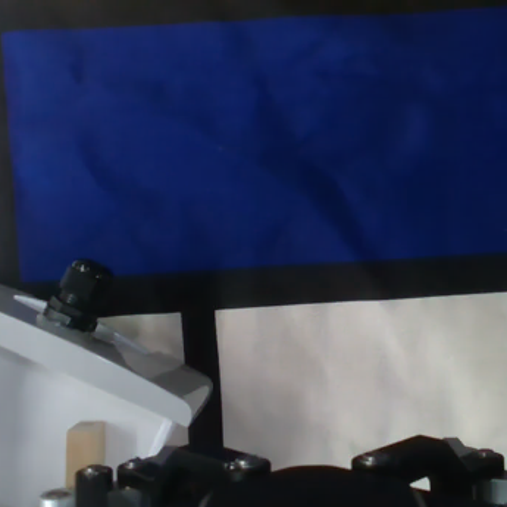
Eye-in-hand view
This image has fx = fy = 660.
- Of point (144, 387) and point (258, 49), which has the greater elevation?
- point (144, 387)
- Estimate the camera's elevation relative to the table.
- ~42.3 centimeters
